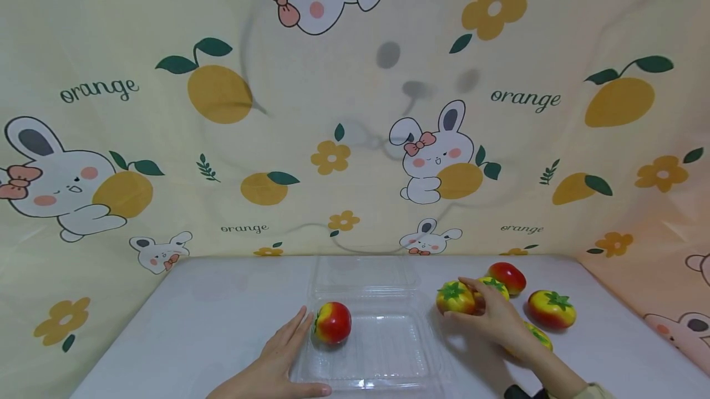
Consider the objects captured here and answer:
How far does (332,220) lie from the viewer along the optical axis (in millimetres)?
590

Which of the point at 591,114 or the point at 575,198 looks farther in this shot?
the point at 575,198

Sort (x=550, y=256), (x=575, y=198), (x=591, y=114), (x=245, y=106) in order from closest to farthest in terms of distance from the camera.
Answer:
1. (x=245, y=106)
2. (x=591, y=114)
3. (x=575, y=198)
4. (x=550, y=256)

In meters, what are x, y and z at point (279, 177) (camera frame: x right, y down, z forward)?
(-0.128, -0.044, 0.489)

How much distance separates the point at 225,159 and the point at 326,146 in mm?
172

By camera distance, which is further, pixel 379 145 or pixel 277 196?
pixel 277 196

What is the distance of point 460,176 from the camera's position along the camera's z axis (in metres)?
0.502

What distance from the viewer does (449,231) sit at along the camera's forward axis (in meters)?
0.618

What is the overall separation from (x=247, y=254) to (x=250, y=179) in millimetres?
272

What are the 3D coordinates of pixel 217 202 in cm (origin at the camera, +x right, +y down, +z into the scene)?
(-25.7, 0.7, 51.7)

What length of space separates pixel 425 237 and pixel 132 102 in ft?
2.030

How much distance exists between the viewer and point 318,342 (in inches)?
18.18

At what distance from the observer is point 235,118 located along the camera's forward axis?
15.81 inches

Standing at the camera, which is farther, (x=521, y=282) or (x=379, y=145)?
(x=521, y=282)

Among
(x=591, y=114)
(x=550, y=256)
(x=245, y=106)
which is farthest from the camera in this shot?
(x=550, y=256)

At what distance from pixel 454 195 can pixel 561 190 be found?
22.0 centimetres

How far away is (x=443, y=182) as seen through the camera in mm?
514

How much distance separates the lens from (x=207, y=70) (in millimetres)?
357

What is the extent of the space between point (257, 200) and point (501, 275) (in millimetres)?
533

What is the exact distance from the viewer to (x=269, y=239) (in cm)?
62.0

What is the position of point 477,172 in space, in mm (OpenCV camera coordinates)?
(241, -56, 496)

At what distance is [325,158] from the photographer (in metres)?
0.465

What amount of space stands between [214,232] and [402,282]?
43.2 centimetres
